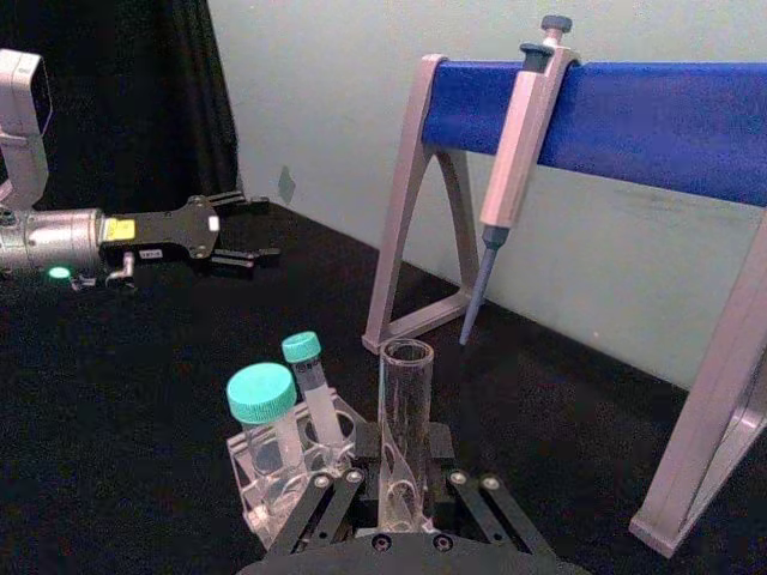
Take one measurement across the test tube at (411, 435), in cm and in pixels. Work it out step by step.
Actual span ≈ 1.5 cm
Endpoints: (380, 435), (429, 435)
Span in pixels = 429 - 380 = 49 px
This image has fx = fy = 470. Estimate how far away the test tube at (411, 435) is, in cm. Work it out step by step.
Distance from the camera = focal length · actual span / span in pixels = 470 · 1.5 / 49 = 14.4 cm
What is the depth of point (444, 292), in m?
0.60
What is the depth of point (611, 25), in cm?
38.2
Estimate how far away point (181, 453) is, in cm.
37.7
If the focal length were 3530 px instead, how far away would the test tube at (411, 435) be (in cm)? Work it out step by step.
Distance from the camera = focal length · actual span / span in pixels = 3530 · 1.5 / 49 = 108.1 cm
